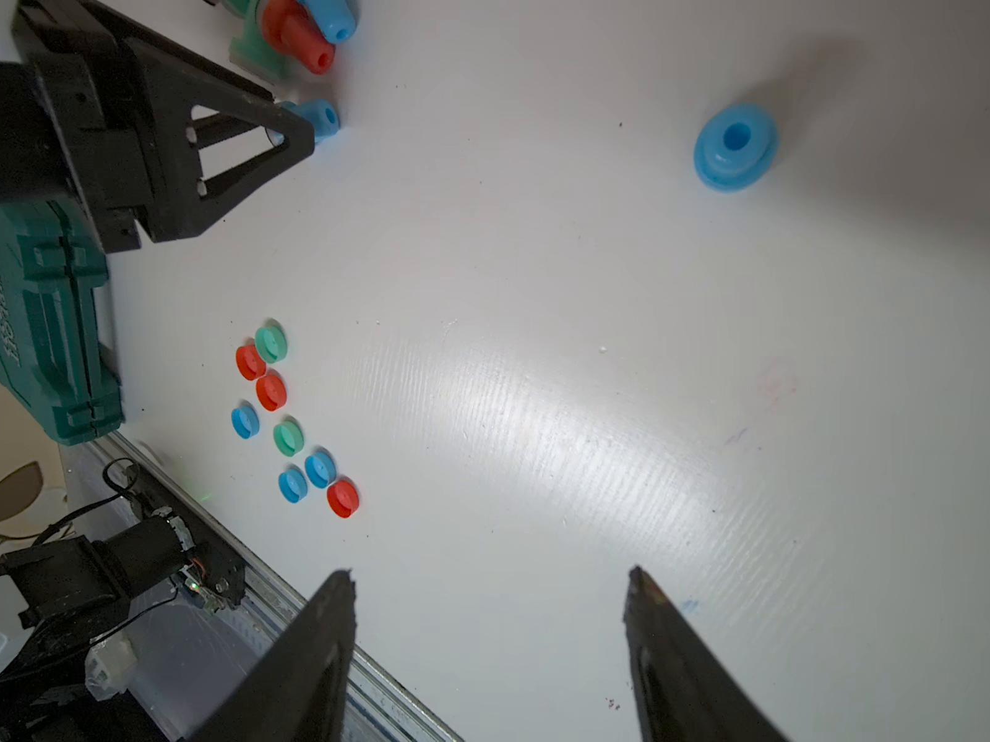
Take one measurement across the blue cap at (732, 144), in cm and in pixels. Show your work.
Real span ~ 2.6 cm
Edge pixels: (709, 121), (762, 174)
Apparent span = sqrt((762 - 709)**2 + (174 - 121)**2) = 75 px
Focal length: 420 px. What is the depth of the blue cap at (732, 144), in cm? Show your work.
Distance from the camera = focal length * real span / apparent span = 420 * 2.6 / 75 = 14.6 cm
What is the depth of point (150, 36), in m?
0.178
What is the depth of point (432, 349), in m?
0.242
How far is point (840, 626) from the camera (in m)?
0.182
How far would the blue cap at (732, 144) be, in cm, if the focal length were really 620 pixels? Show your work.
Distance from the camera = focal length * real span / apparent span = 620 * 2.6 / 75 = 21.5 cm
